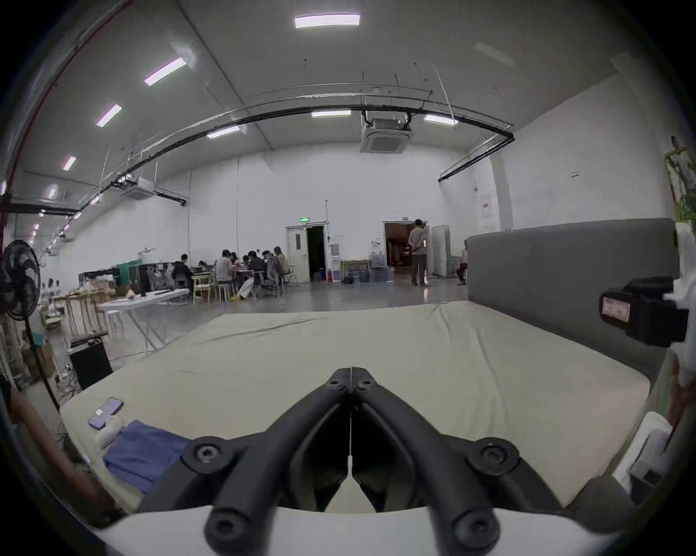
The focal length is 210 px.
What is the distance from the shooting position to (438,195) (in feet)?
23.096

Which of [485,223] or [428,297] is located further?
[485,223]

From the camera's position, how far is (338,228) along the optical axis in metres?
7.053

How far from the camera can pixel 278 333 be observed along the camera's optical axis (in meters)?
1.040

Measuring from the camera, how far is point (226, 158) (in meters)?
6.430

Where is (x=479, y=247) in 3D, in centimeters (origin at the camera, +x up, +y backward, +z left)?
(22.3, -125.1, -91.9)

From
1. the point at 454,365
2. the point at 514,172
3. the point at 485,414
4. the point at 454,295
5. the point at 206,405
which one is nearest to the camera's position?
the point at 485,414

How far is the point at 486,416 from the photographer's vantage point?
1.137 feet

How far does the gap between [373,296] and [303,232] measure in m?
3.920

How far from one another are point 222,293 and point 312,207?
4.172 m

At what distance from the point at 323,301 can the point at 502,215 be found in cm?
686.4

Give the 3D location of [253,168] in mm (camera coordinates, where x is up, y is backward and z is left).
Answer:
(4213, -6621, 3623)

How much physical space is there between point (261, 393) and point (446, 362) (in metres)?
0.620

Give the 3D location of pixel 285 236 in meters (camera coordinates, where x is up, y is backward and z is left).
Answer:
(1.496, -6.993, 2.207)

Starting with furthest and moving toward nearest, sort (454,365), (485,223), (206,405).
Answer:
(485,223) → (454,365) → (206,405)

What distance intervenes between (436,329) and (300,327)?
0.741 meters

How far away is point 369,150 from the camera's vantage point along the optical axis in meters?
3.960

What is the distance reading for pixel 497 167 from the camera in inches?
221.67

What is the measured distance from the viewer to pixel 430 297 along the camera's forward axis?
160.61 inches

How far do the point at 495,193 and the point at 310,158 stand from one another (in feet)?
22.649

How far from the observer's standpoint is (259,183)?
6710 millimetres

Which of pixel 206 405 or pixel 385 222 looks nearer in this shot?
pixel 206 405

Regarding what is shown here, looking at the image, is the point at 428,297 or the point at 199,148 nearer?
the point at 428,297
